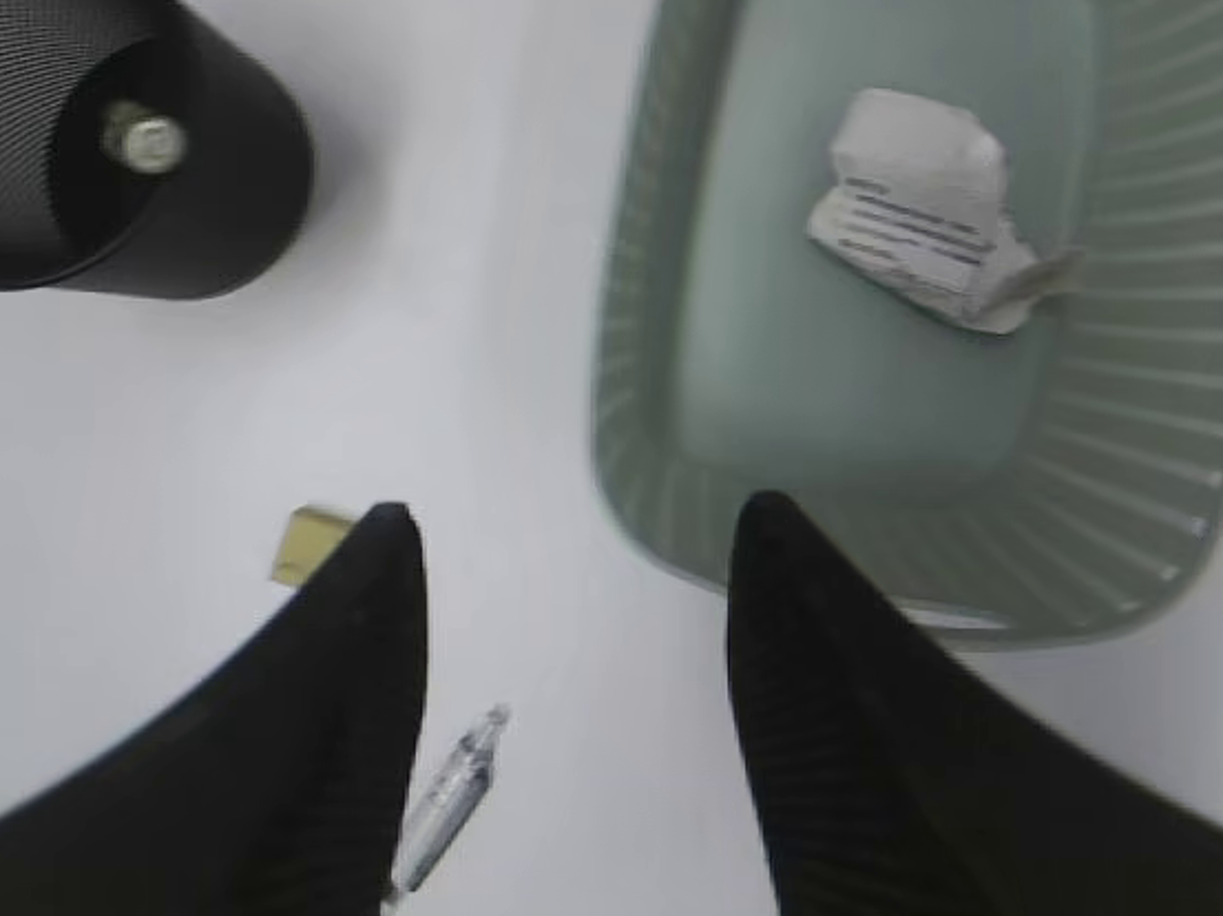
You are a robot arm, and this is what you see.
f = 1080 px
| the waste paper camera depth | 30.3 cm |
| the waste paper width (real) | 5.0 cm |
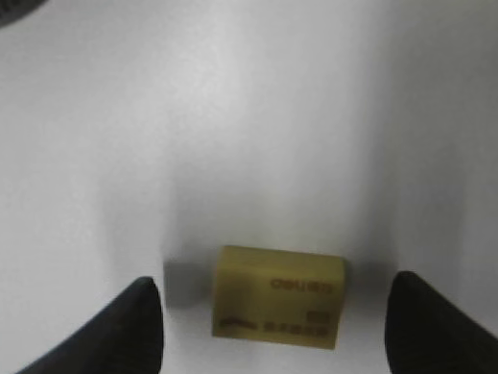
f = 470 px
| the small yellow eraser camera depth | 11.4 cm |
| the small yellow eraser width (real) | 3.2 cm |
